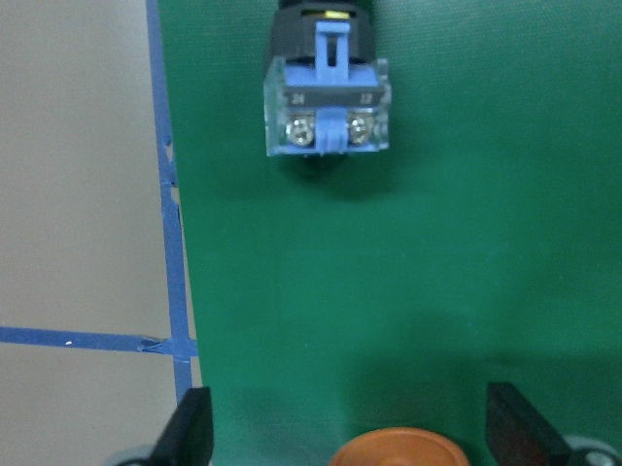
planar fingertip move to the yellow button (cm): left: 0.8 and up: 10.2
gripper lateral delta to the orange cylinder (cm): right: 1.7
